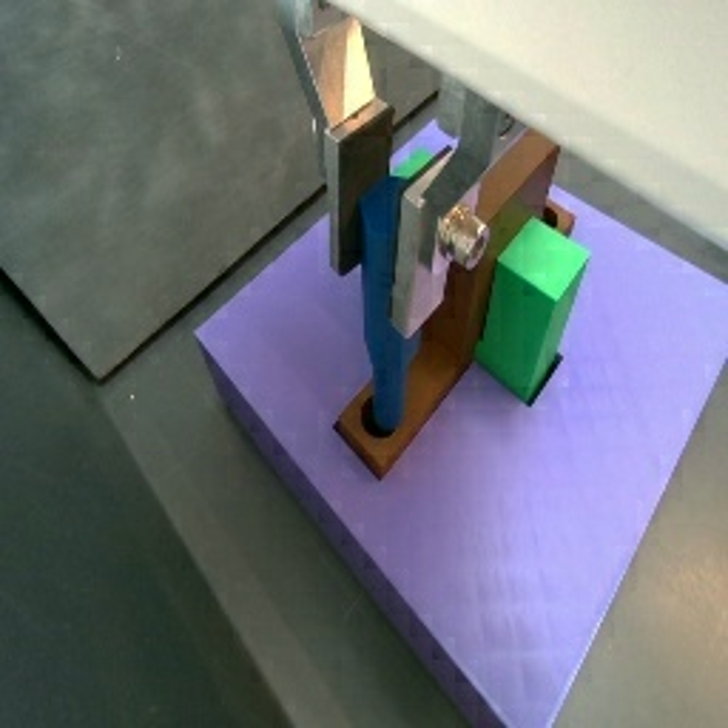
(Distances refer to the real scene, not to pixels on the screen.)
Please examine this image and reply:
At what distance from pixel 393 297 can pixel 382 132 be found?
37mm

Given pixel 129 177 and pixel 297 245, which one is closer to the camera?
pixel 297 245

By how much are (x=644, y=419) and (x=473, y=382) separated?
0.084 m

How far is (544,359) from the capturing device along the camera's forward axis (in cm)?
22.0

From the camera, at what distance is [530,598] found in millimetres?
184

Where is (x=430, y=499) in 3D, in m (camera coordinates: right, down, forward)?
(0.035, 0.046, 0.208)

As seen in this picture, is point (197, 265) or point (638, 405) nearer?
point (638, 405)

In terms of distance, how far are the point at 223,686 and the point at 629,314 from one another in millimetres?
255

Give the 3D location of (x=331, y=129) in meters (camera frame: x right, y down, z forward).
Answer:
(-0.007, -0.050, 0.125)

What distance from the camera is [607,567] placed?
0.187 meters

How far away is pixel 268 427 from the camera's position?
9.19 inches

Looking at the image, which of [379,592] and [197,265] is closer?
[379,592]

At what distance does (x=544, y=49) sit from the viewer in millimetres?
66

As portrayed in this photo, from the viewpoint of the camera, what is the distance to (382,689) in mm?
219

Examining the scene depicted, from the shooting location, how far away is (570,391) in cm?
22.9

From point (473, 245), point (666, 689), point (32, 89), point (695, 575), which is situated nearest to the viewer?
point (473, 245)

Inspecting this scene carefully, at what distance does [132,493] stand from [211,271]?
15.3 centimetres

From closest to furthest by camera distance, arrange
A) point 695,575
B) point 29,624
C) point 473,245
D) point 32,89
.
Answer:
point 473,245 < point 29,624 < point 695,575 < point 32,89

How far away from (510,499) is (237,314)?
0.173 meters

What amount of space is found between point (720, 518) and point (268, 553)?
0.837 ft

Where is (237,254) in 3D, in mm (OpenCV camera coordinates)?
(-97, -70, 367)

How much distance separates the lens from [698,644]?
0.219 m

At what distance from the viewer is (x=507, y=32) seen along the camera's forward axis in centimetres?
6.9
